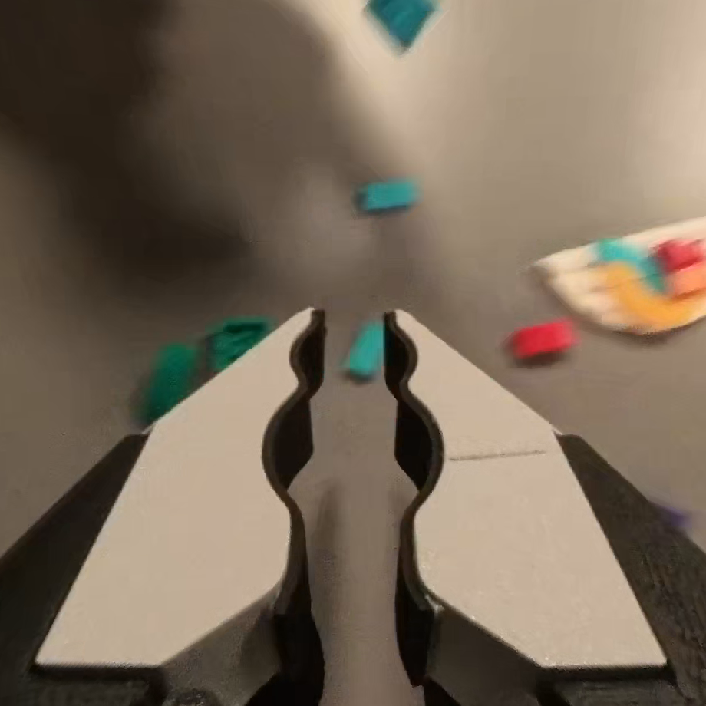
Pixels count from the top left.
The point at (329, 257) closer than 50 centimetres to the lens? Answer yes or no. Yes
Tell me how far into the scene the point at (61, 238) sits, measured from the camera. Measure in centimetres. Approx. 20.6 centimetres
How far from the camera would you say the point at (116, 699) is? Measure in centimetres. Approx. 6.1 centimetres
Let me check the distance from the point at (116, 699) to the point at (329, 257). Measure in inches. Approx. 6.1 inches
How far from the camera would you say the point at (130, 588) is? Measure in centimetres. Approx. 7.1 centimetres
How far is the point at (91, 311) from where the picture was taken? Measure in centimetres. Approx. 19.7 centimetres
